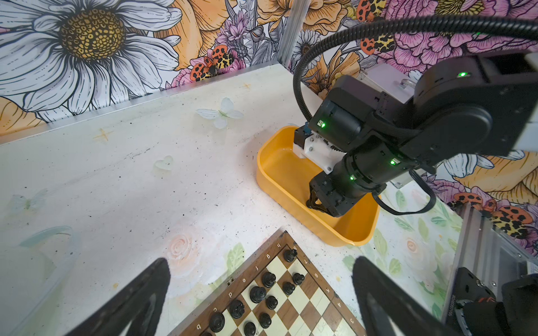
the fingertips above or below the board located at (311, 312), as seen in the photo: above
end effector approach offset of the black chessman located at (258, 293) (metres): 0.104
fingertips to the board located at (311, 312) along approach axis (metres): 0.099
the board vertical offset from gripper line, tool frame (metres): down by 0.232
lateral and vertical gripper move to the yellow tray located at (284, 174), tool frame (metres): right by 0.055, down by 0.129
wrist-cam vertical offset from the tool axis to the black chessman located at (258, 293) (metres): down by 0.194
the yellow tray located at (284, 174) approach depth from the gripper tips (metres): 0.311
